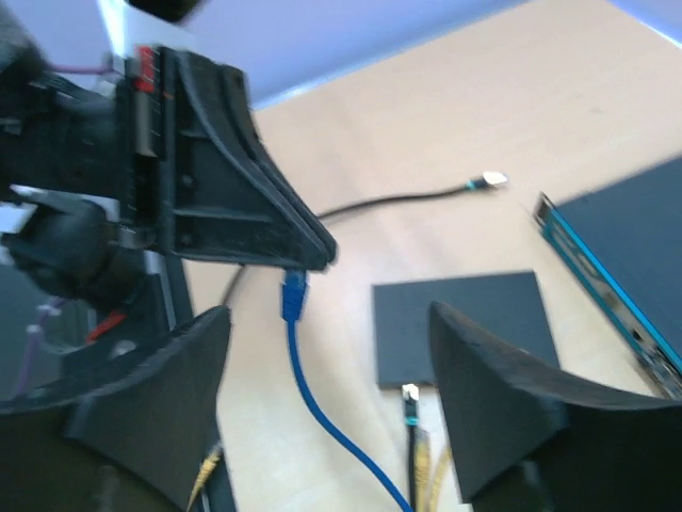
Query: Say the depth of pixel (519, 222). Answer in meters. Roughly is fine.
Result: That's 0.45 m.
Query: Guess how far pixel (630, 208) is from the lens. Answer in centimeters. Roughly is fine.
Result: Looks like 39 cm.
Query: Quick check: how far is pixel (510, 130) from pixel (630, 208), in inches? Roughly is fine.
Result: 7 in or so.
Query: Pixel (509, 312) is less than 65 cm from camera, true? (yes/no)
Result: yes
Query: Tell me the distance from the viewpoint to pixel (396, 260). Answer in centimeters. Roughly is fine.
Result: Approximately 46 cm.
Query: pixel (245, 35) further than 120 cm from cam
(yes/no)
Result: no
